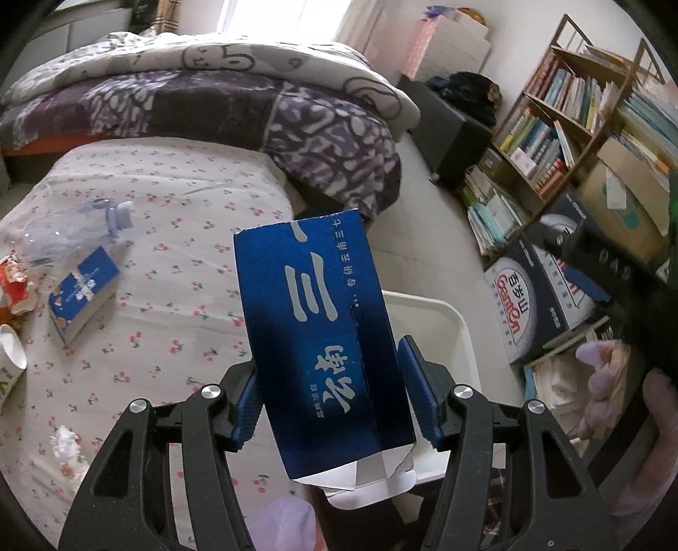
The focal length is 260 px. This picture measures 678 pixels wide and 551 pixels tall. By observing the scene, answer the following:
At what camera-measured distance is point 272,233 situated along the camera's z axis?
0.11m

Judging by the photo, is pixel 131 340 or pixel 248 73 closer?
pixel 131 340

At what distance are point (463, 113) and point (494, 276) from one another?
79.1 cm

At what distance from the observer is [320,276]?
10.7 cm

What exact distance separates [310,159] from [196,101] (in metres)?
0.27

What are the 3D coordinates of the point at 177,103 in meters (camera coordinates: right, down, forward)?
(-0.319, -0.344, 0.355)

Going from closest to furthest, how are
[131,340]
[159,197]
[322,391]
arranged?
[322,391] < [131,340] < [159,197]

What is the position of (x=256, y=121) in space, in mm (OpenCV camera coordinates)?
(-153, -290, 406)

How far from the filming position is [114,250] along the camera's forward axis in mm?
220

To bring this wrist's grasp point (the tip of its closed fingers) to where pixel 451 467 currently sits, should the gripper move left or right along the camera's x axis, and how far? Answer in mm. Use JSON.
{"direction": "right", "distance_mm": 29}

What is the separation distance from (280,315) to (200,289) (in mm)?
179

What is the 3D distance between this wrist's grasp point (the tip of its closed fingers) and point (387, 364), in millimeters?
35

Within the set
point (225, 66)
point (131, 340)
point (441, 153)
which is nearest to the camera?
point (131, 340)

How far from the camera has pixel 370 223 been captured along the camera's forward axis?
540 millimetres

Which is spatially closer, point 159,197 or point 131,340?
point 131,340

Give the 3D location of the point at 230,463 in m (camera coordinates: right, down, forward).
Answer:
(-0.087, 0.148, 0.157)

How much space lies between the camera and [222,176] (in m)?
0.34

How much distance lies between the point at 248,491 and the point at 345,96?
26.41 inches

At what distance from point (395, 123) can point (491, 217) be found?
22.74 inches

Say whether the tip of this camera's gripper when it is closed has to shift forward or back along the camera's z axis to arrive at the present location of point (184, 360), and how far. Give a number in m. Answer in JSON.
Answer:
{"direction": "forward", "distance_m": 0.065}

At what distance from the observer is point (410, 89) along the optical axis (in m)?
1.53

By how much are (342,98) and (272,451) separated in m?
0.61

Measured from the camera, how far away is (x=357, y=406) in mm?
95

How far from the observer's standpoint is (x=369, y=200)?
506 mm

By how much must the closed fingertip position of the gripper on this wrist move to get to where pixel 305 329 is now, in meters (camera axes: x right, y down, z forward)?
(-0.013, -0.014, -0.030)

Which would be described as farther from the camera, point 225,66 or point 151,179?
point 225,66

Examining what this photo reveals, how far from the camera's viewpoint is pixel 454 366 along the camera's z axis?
12.57 inches
